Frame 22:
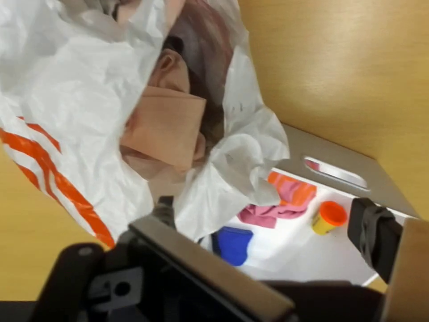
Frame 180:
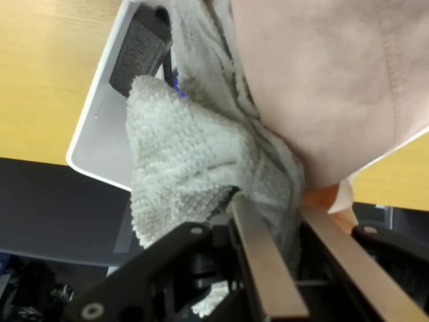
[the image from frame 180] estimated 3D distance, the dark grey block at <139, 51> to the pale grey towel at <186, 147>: 30.9 centimeters.
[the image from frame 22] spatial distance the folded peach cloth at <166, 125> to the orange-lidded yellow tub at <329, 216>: 35.4 centimeters.
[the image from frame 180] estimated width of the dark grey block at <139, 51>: 5.3 centimeters.
